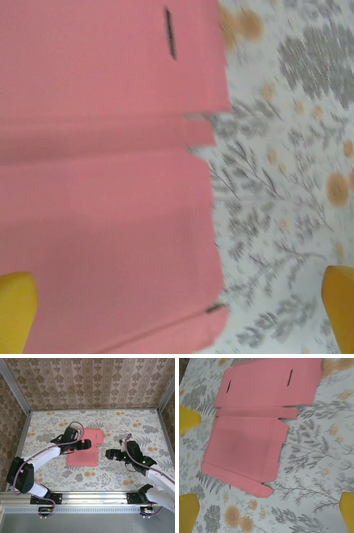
[request] Robot, is the paper box seen at (74,147) under 8.8 inches from your finger tips? (yes/no)
[reply] Yes
